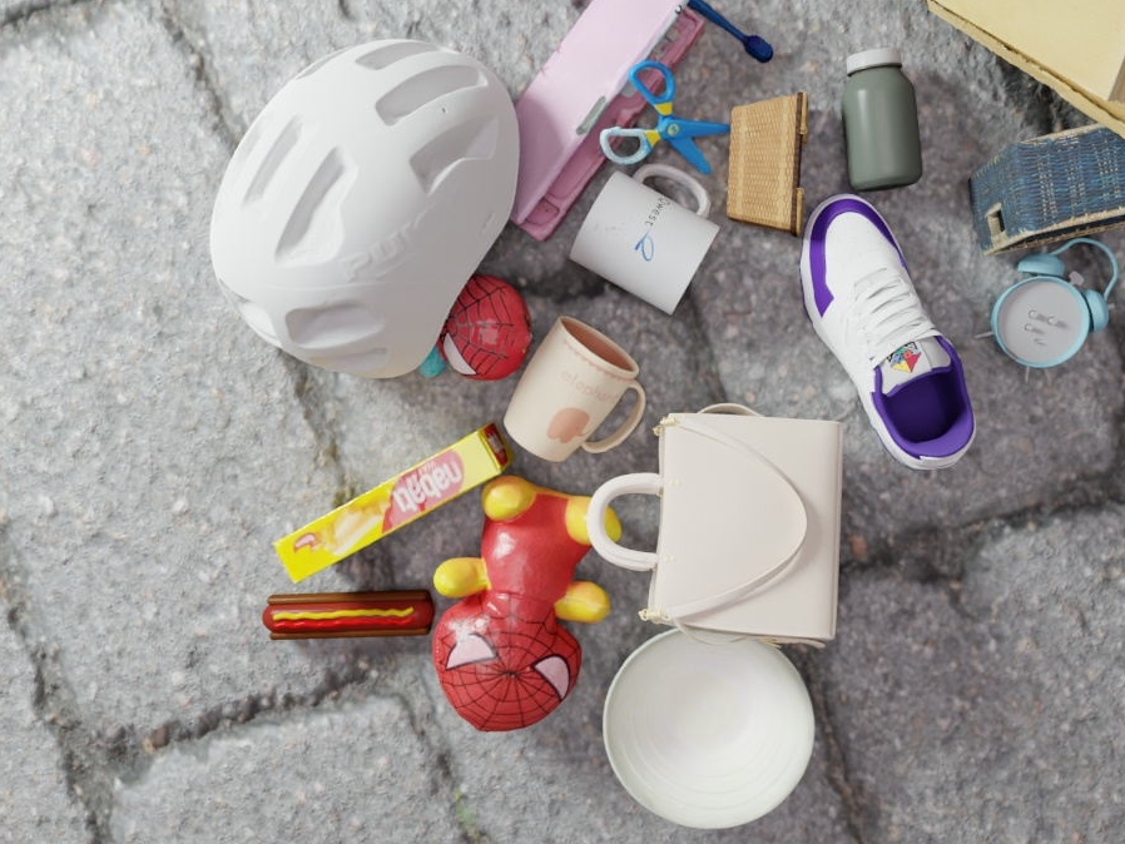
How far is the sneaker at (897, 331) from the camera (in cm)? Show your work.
Edge pixels: (815, 208), (951, 465)
Real size parallel to the image plane ≈ 23.5 cm
Apparent size = √((951 - 815)² + (465 - 208)²) = 291 px
Focal length ≈ 1150 px
Distance from the camera = focal length · real size / apparent size = 1150 · 23.5 / 291 = 92.9 cm
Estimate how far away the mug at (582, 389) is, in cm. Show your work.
Edge pixels: (609, 338), (532, 455)
Real size parallel to the image plane ≈ 11.9 cm
Apparent size = √((609 - 532)² + (455 - 338)²) = 140 px
Distance from the camera = focal length · real size / apparent size = 1150 · 11.9 / 140 = 97.8 cm
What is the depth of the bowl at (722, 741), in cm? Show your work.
Edge pixels: (602, 729), (815, 729)
Real size parallel to the image plane ≈ 18.3 cm
Apparent size = 815 - 602 = 213 px
Distance from the camera = focal length · real size / apparent size = 1150 · 18.3 / 213 = 98.8 cm
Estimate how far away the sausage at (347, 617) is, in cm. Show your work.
Edge pixels: (261, 616), (434, 611)
Real size parallel to the image plane ≈ 15.3 cm
Apparent size = √((434 - 261)² + (616 - 611)²) = 173 px
Distance from the camera = focal length · real size / apparent size = 1150 · 15.3 / 173 = 101.7 cm
